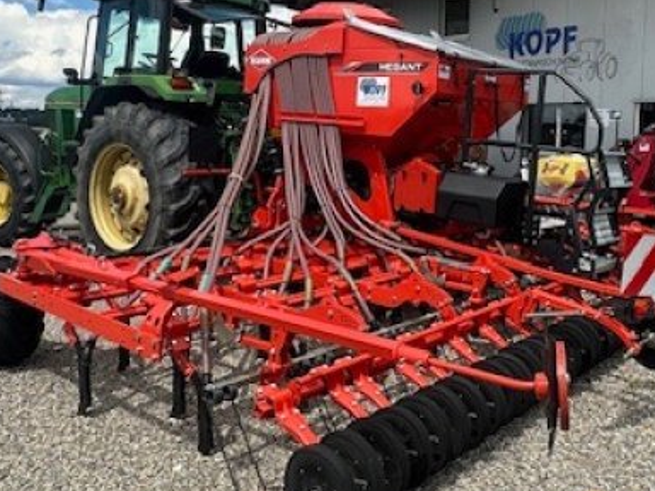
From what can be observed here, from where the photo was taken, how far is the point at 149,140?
5871 mm

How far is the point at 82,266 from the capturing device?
4.00 meters

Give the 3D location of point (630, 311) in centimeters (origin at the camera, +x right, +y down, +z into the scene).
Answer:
(157, 34, 383)

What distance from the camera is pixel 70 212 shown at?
9.14 metres

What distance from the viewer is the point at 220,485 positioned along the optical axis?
3184 millimetres

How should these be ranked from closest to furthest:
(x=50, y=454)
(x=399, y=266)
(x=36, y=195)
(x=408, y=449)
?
(x=408, y=449)
(x=50, y=454)
(x=399, y=266)
(x=36, y=195)

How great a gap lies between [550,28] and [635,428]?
11155mm

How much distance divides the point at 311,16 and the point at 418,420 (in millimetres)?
3377

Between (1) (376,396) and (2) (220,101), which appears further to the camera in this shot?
(2) (220,101)

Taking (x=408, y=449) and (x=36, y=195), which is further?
(x=36, y=195)

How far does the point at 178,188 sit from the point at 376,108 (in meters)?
1.84

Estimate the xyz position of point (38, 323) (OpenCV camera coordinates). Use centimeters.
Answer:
(-166, 43, 452)

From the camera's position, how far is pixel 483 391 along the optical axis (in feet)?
10.5

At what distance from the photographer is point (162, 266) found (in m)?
4.07

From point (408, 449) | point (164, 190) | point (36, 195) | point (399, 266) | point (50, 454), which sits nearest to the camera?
point (408, 449)

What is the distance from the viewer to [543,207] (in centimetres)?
479

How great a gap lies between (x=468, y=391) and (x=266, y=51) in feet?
10.6

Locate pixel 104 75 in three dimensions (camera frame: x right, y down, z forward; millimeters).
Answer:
(-2047, -1579, 6968)

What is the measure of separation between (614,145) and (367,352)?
10.2 m

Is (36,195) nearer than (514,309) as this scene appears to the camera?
No

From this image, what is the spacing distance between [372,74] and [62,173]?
4.35 m

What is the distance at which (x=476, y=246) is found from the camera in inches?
195

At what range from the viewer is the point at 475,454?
135 inches
